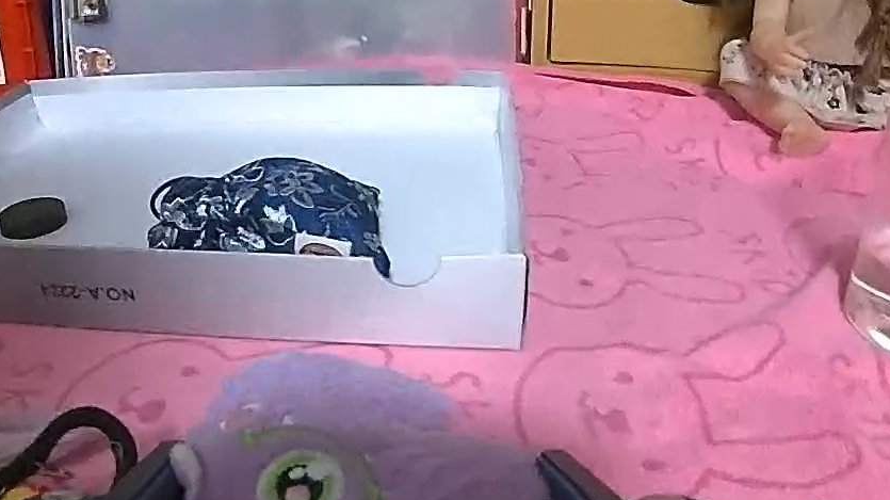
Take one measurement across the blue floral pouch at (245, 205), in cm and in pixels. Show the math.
Actual size ≈ 9.2 cm
Edge pixels: (153, 193), (381, 224)
Size in pixels = √((381 - 153)² + (224 - 193)²) = 230 px
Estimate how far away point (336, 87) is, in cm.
44.9
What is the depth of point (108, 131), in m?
0.459
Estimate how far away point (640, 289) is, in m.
0.291
